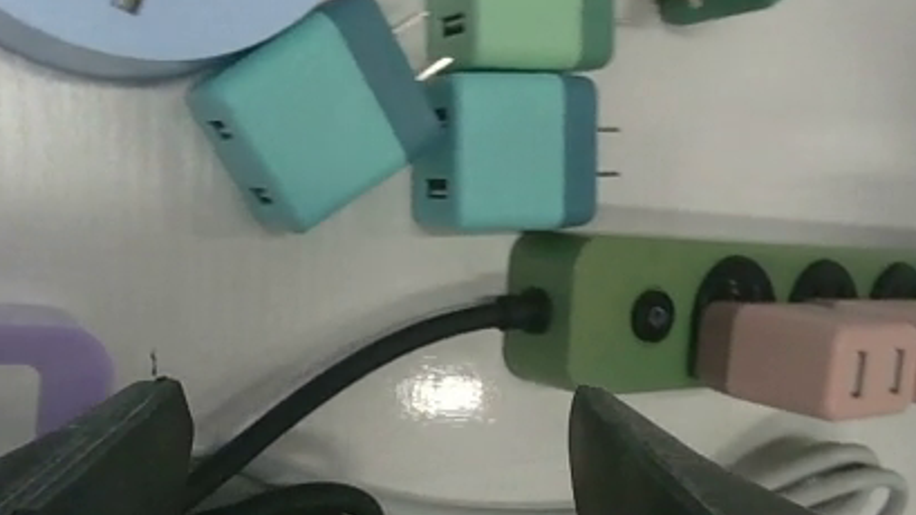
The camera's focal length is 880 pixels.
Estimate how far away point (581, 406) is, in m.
0.136
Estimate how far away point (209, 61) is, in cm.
18.7
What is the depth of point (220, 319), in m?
0.217
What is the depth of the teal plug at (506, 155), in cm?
22.3
